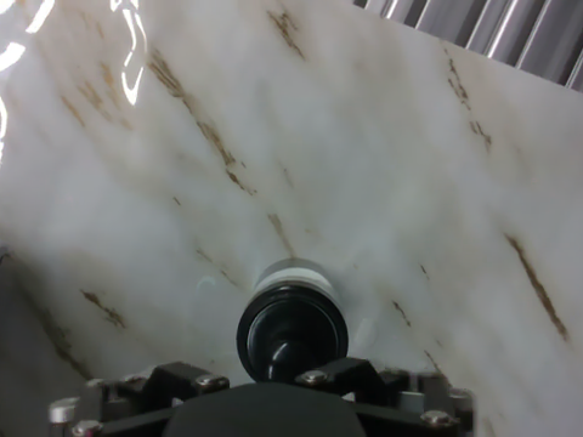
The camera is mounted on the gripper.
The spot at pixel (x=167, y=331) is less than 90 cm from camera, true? yes
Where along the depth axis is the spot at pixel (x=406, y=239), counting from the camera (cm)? It's about 41.3 cm away.
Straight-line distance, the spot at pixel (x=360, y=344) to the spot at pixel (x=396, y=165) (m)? It's about 0.137 m.
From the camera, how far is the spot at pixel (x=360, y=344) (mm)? The depth is 419 mm.
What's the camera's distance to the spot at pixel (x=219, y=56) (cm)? About 40.6 cm.
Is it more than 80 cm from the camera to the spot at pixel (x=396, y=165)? no
